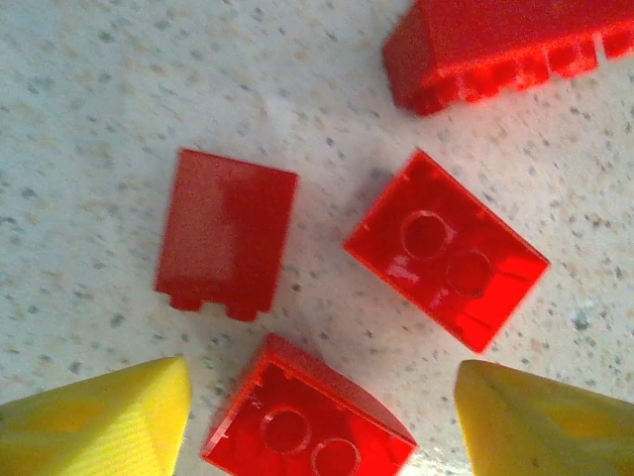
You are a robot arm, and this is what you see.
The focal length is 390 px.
Relative to the claw's center line in the wrist camera, how far up or down is the red bricks?
A) down: 2.2cm
B) up: 2.2cm

B) up: 2.2cm

How far forward must the end effector still travel before its fingertips draw level with the red bricks?
A) 1.6cm
B) 1.0cm
C) 0.6cm
D) 2.6cm

D) 2.6cm

How much lateral travel brings the tool tip in line with the red bricks?
A) right: 3.4cm
B) left: 3.4cm

A) right: 3.4cm

